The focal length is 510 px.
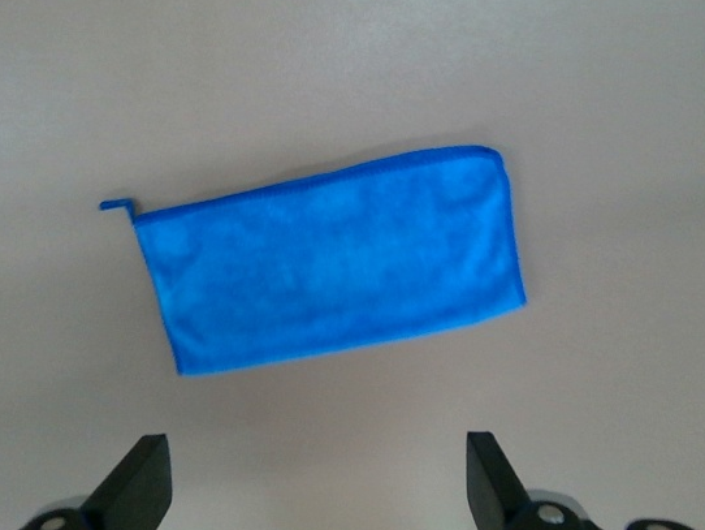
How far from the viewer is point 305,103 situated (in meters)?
0.354

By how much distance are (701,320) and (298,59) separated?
38.0cm

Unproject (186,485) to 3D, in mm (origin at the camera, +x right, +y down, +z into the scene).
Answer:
(-151, 201, 459)

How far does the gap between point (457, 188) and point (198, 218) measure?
18.8cm

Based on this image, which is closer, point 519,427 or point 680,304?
point 680,304

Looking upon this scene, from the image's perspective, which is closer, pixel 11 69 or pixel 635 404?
pixel 11 69

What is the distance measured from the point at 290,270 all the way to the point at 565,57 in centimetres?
24.6

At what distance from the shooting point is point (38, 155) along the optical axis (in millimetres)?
360

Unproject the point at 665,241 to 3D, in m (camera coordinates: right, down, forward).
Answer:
(0.242, -0.018, 0.387)

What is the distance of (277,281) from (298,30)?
0.593ft

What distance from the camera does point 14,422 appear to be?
43.2 cm

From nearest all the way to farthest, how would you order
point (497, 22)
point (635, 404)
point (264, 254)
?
point (497, 22) → point (264, 254) → point (635, 404)

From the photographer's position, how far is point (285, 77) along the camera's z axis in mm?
346

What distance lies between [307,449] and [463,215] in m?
0.249

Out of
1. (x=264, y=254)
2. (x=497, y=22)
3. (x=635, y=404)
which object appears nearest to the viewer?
(x=497, y=22)

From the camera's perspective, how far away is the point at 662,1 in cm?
32.8

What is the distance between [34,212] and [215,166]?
0.466 feet

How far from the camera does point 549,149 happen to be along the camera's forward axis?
364 millimetres

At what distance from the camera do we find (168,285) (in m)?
0.383

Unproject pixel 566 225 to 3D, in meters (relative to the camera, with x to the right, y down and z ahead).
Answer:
(0.164, -0.030, 0.385)

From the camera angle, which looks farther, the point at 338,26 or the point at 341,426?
the point at 341,426

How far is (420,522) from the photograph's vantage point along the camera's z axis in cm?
47.3

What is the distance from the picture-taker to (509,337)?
41.9cm
